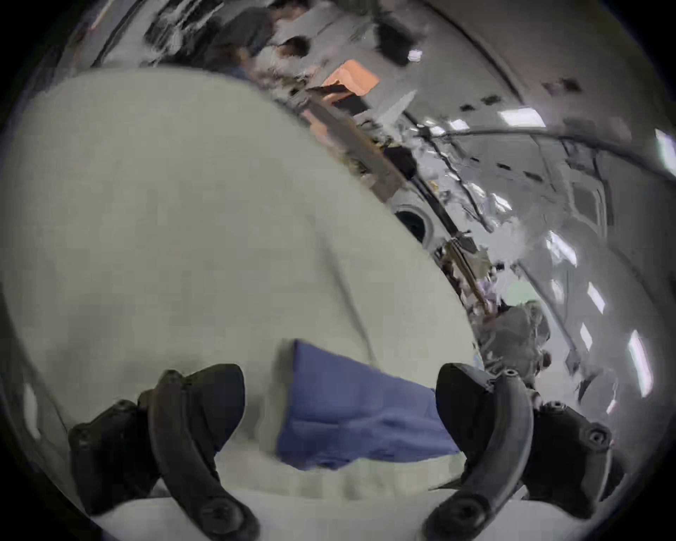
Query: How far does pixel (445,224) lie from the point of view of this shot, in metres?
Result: Roughly 1.400 m.
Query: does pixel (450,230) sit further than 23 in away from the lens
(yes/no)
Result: yes
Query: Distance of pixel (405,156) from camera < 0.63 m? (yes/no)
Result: no
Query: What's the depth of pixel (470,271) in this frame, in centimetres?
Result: The camera is 153.5 cm from pixel (470,271).
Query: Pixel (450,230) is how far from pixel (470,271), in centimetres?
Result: Straight line: 44.5 cm.
